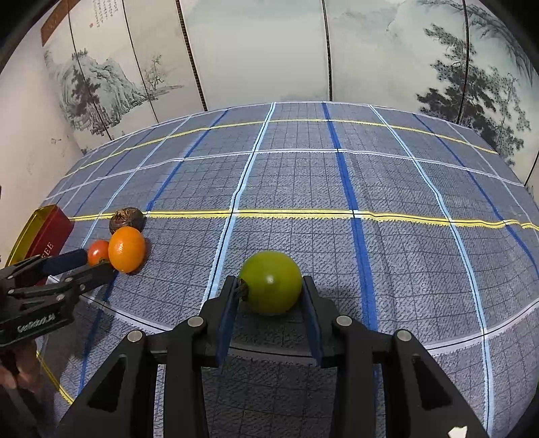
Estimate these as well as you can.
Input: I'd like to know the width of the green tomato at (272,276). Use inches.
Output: About 1.1 inches.
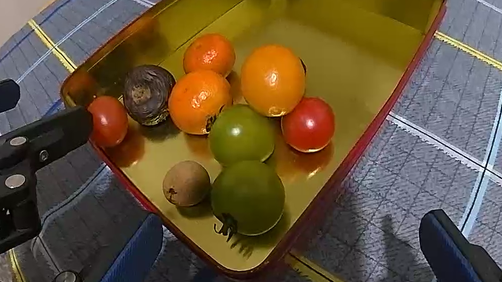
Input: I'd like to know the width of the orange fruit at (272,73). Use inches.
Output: About 1.3 inches.
